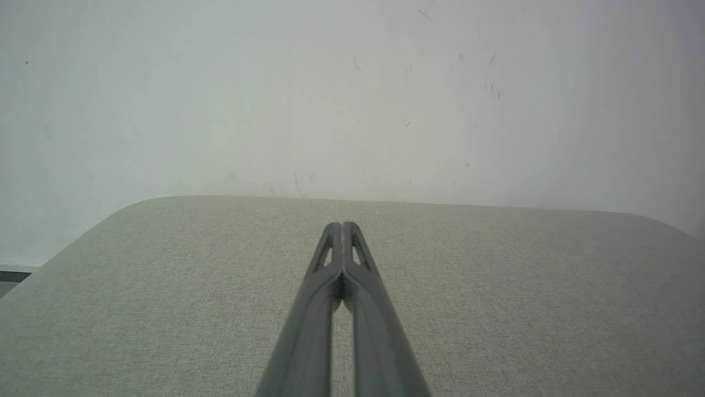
the spot at (474, 125) camera range:
22.7in
the spot at (511, 322) behind the spot at (511, 366) (depth):
1.4in
the spot at (125, 376) distance from lens:
7.8in
lens-to-spot at (405, 100) distance:
21.5in
